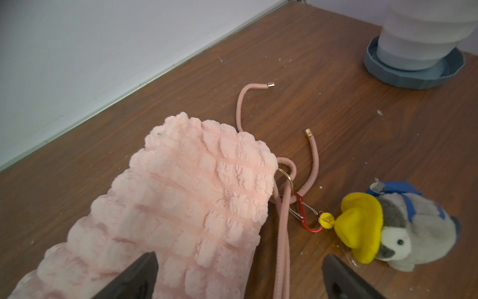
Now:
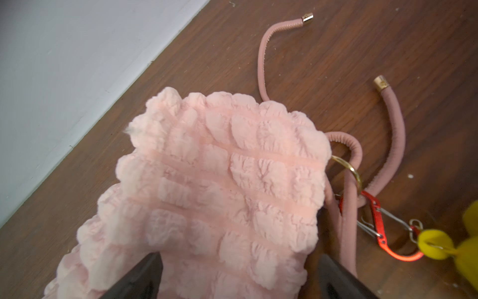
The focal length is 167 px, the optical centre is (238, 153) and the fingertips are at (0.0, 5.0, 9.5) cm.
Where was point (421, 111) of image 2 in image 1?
[328, 152]
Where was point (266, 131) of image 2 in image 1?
[242, 149]
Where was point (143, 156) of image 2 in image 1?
[165, 151]
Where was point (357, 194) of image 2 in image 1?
[291, 192]
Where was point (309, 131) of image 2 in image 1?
[266, 152]
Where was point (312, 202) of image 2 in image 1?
[265, 193]
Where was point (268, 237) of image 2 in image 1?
[238, 213]
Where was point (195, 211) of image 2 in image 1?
[192, 194]
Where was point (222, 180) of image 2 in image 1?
[210, 177]
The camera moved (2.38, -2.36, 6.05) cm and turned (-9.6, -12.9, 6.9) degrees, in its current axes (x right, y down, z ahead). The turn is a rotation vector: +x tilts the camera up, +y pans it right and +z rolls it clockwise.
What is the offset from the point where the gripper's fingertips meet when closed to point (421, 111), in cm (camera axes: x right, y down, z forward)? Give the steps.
In image 1: (328, 152)
Lens distortion: small
Corrected for the turn = (328, 152) rotated by (9.6, 12.9, -6.9) degrees = (384, 105)
Disparity in x = 384 - 421 = -37 px
Pixels from centre = 384 - 238 = 146 px
Depth = (focal length × move right - pixels from centre × move ahead) / disparity = (167 × 2.38 - 146 × 6.05) / (-37) = (397.46 - 883.3) / (-37) = -485.84 / (-37) = 13.1 cm
Right of the camera ≈ 14.4 cm
Down from the camera ≈ -3.1 cm
Offset = (right, down, depth) - fingertips = (14.4, -3.1, 13.1) - (0.0, 5.0, 9.5) = (14.4, -8.1, 3.6) cm
Between the fingers? no
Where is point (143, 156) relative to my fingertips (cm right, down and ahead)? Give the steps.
In image 1: (165, 151)
Lens distortion: small
Corrected for the turn = (165, 151) rotated by (9.6, 12.9, -6.9) degrees = (204, 130)
Disparity in x = 204 - 143 = 61 px
Pixels from centre = 204 - 238 = -34 px
Depth = (focal length × move right - pixels from centre × move ahead) / disparity = (167 × 2.38 - (-34) × 6.05) / 61 = (397.46 - (-205.7)) / 61 = 603.16 / 61 = 9.9 cm
Right of the camera = (x - centre x) × depth / focal length = (143 - 238) × 9.9 / 167 = -5.6 cm
Down from the camera = (y - centre y) × depth / focal length = (156 - 153) × 9.9 / 167 = 0.2 cm
Offset = (right, down, depth) - fingertips = (-5.6, 0.2, 9.9) - (0.0, 5.0, 9.5) = (-5.6, -4.8, 0.4) cm
Between the fingers? no
